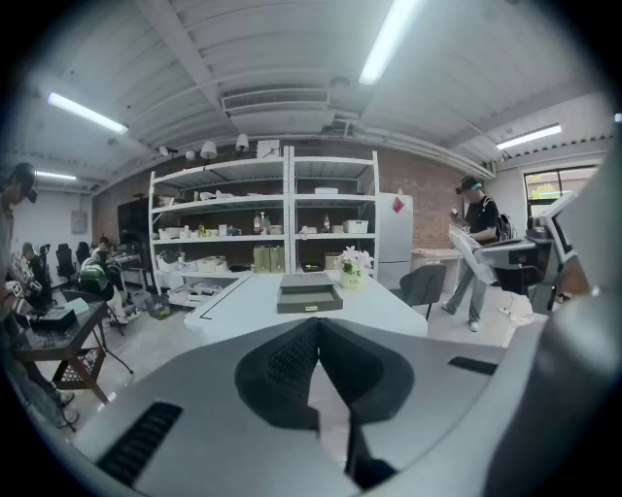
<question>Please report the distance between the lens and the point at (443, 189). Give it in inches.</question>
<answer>89.5 inches.</answer>
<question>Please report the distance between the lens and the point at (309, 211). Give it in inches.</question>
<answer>84.3 inches.</answer>
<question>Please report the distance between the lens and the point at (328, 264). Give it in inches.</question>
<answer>65.9 inches.</answer>
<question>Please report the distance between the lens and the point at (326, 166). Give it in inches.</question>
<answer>65.3 inches.</answer>
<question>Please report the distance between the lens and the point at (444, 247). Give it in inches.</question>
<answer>95.5 inches.</answer>
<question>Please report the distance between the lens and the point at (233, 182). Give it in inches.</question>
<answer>76.6 inches.</answer>
